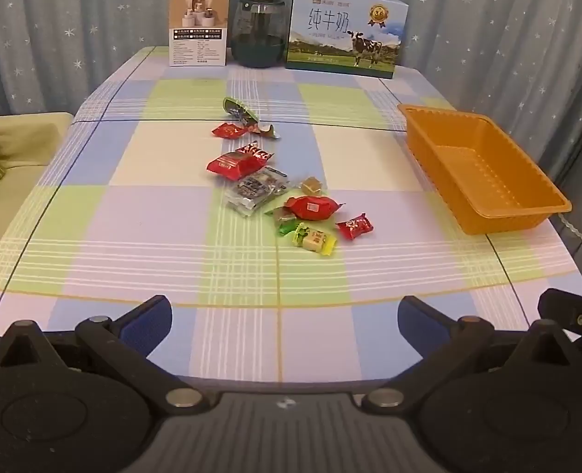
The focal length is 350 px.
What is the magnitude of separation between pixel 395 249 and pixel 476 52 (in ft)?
3.138

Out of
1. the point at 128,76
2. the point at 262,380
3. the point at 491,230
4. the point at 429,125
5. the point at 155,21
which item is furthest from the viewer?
the point at 155,21

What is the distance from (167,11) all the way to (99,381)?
40.40 inches

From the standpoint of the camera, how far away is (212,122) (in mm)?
542

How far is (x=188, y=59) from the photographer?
0.698 meters

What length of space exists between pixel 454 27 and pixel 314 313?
40.21 inches

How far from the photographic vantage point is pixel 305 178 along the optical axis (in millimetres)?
468

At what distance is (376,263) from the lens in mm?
379

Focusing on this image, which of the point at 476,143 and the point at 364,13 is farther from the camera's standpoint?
the point at 364,13

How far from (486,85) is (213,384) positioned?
1.333m

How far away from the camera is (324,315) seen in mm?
326

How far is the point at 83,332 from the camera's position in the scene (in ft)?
0.265

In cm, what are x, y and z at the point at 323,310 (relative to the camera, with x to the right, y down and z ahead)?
(3.1, 7.2, 33.0)

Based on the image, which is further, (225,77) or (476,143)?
(225,77)

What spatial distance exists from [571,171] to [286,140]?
146.3cm

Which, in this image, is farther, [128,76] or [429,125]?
[128,76]

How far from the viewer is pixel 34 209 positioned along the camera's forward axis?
36.2 cm

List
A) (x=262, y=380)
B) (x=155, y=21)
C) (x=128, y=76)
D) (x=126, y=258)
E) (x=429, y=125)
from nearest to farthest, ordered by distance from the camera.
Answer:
(x=262, y=380), (x=126, y=258), (x=429, y=125), (x=128, y=76), (x=155, y=21)

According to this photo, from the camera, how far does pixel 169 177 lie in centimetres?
43.7

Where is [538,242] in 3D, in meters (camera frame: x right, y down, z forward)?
(0.379, 0.016, 0.431)

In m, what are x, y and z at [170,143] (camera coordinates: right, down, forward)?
(-0.184, -0.140, 0.490)

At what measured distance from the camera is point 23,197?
0.817 meters

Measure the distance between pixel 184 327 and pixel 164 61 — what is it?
0.695 m
